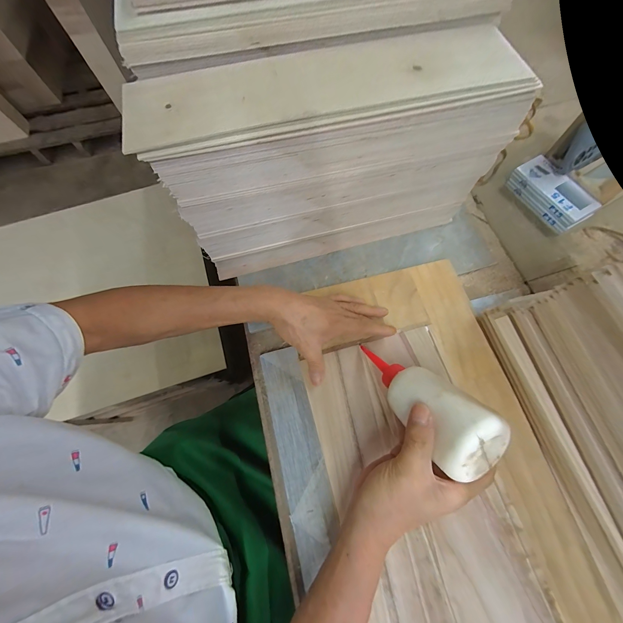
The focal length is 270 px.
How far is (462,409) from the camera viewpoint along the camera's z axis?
0.214m

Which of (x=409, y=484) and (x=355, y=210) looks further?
(x=355, y=210)

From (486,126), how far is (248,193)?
262 mm

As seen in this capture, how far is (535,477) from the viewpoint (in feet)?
1.042

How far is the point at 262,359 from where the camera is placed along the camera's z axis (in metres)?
0.375

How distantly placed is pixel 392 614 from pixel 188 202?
46.7 centimetres

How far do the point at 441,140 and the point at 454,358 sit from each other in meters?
0.262

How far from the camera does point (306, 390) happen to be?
354 millimetres

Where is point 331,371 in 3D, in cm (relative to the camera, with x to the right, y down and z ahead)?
(2.6, 7.9, 35.1)

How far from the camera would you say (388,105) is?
0.241 m

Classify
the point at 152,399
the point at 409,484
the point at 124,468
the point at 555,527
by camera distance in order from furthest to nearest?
the point at 152,399, the point at 555,527, the point at 124,468, the point at 409,484

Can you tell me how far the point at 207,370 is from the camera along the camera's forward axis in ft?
2.047

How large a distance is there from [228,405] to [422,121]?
479 millimetres

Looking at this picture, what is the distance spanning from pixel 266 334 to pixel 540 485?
0.383m

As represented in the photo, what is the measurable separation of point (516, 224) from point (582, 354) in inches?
11.31

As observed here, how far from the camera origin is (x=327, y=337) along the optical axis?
0.333 m

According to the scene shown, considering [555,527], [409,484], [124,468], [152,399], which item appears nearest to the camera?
[409,484]

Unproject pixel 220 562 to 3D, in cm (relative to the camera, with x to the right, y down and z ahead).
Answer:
(-8.8, 24.2, 26.0)

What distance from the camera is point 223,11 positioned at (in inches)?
9.35

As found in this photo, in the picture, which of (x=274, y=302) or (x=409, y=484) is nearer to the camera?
(x=409, y=484)

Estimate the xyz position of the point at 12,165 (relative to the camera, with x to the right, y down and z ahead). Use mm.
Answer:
(-1589, -775, 1432)

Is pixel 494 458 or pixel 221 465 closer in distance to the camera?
pixel 494 458

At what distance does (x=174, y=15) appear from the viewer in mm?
233
